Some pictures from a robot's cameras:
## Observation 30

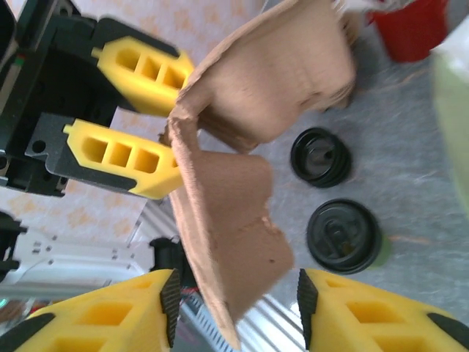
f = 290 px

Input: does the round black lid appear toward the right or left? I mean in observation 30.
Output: Right
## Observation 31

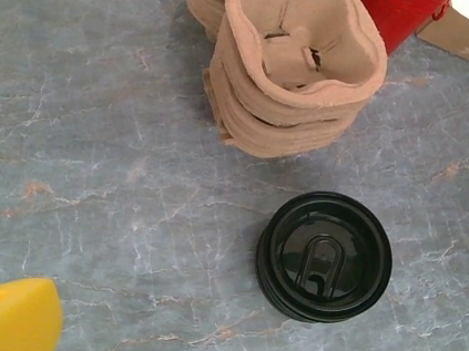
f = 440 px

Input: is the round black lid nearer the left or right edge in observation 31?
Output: Right
